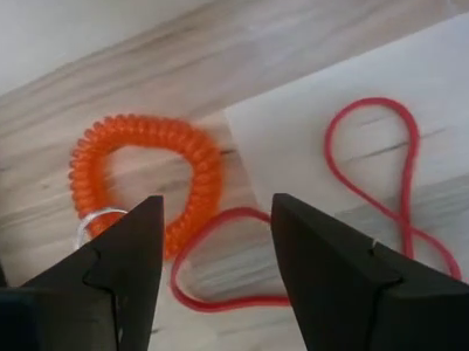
Estimate depth: the orange coil at (123,130). I need it in millimetres. -> 128 mm
How far across, left or right, is the orange coil at (123,130) from the jaws? I need it in millimetres. -> left 32 mm
